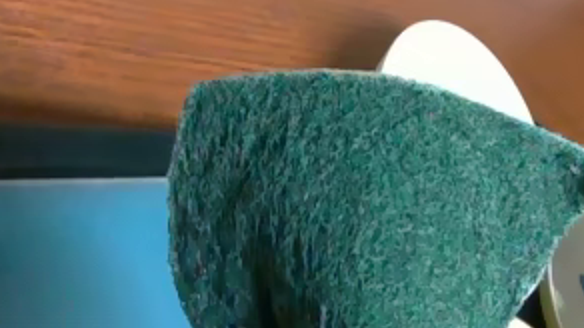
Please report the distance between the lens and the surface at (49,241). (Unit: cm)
25.6 cm

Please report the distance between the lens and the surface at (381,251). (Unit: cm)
8.4 cm

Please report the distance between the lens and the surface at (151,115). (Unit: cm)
31.5 cm

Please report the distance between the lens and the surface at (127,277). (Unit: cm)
26.8 cm

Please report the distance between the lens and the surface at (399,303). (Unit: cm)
8.3 cm

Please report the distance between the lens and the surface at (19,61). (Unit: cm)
28.8 cm

